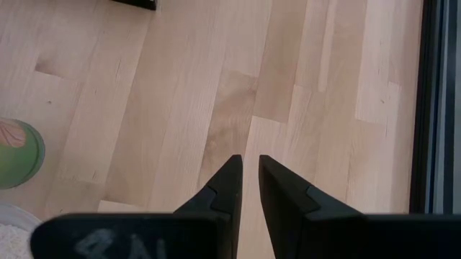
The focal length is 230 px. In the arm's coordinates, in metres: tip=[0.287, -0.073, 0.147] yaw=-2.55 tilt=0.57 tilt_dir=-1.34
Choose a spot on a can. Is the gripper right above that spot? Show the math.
Can: at (21, 140)
Spot straight below the gripper: (210, 168)
Gap right in the picture ≈ -0.169 m
Gap up in the picture ≈ 0.023 m
Picture right, in the arm's axes = (cos(yaw), sin(yaw)) = (cos(-2.55), sin(-2.55)) = (-0.830, -0.558)
Picture up, in the arm's axes = (-sin(yaw), cos(yaw)) = (0.558, -0.830)
Move = gap right * picture right + gap up * picture up = -0.169 * (-0.830, -0.558) + 0.023 * (0.558, -0.830) = (0.153, 0.075) m
Goal = tip + move = (0.287, -0.073) + (0.153, 0.075) = (0.440, 0.002) m
Length of the move = sqrt(0.153^2 + 0.075^2) = 0.170 m
Lined up (within 0.02 m)? 0.170 >= 0.02, so no
